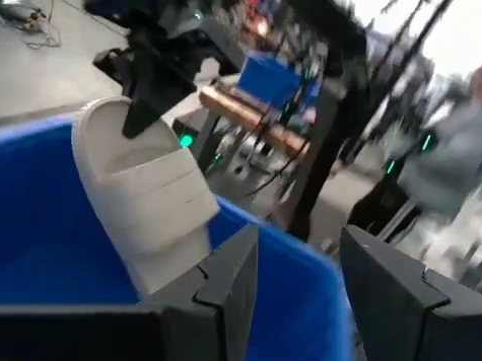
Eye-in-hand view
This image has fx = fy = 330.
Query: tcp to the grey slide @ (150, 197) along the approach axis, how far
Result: 15.8 centimeters ahead.
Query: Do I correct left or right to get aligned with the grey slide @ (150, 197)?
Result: Left, no doubt.
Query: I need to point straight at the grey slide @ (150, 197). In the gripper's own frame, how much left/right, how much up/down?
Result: Move 11.6 centimeters to the left and 4.8 centimeters down.
